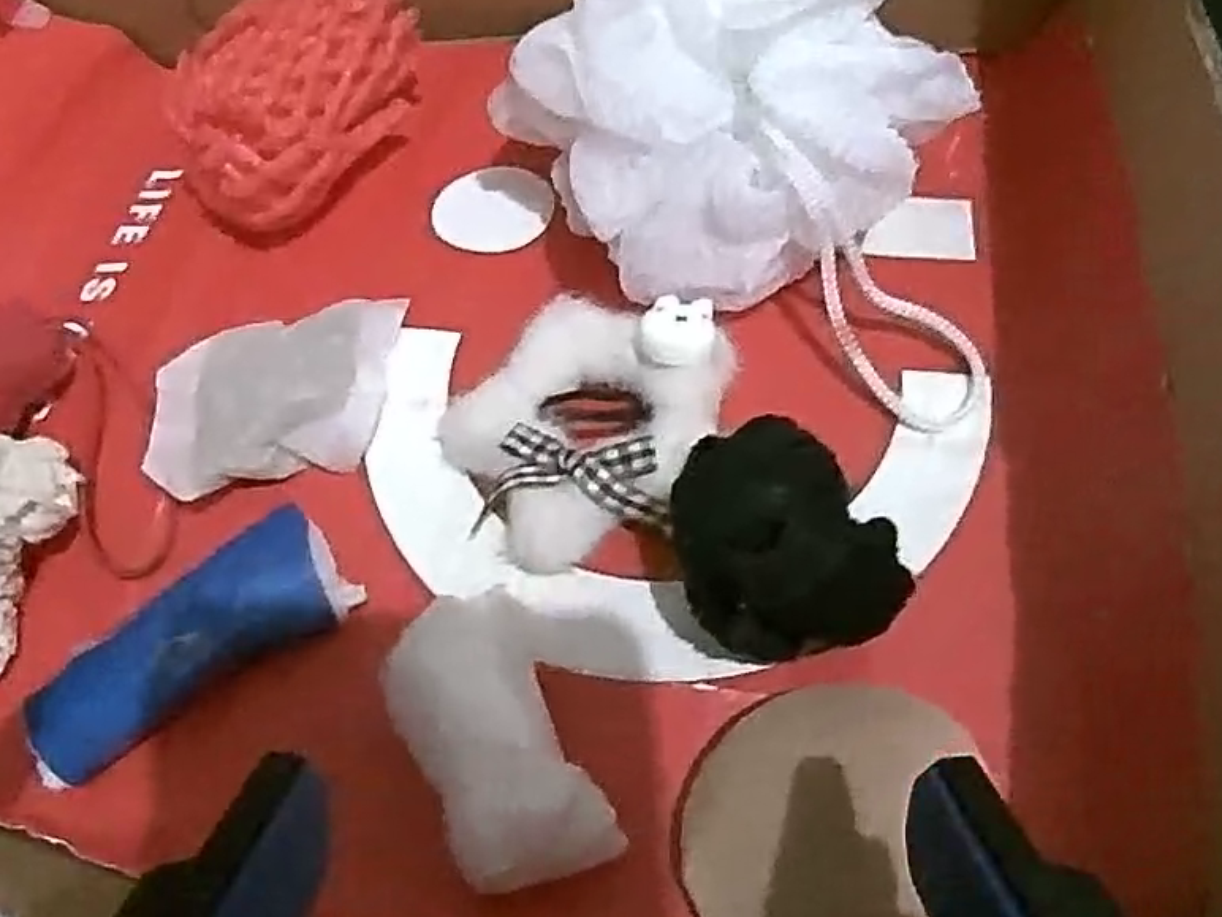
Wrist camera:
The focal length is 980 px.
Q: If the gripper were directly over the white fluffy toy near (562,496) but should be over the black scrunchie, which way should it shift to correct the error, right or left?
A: right
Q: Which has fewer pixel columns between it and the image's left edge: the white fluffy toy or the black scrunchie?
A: the white fluffy toy
